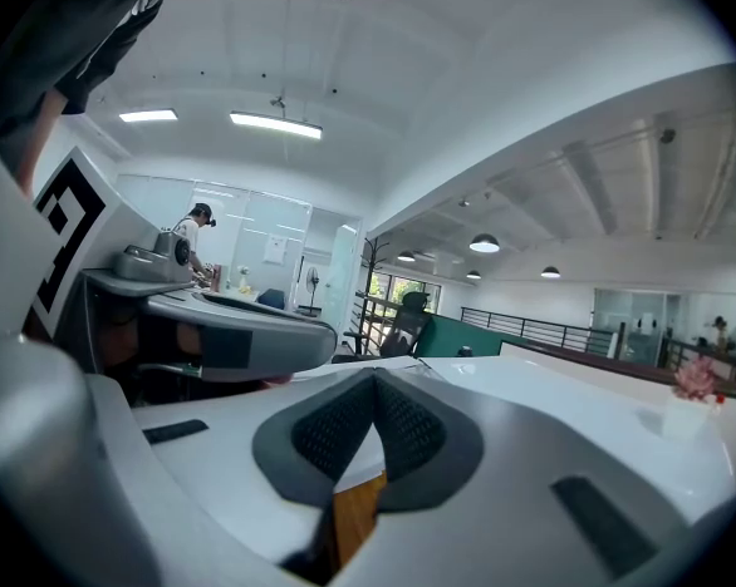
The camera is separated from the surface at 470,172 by 1.18 m.
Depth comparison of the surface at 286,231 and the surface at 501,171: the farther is the surface at 286,231.
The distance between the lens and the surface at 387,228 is 2.93 m.
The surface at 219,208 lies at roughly 2.58 m from the camera.
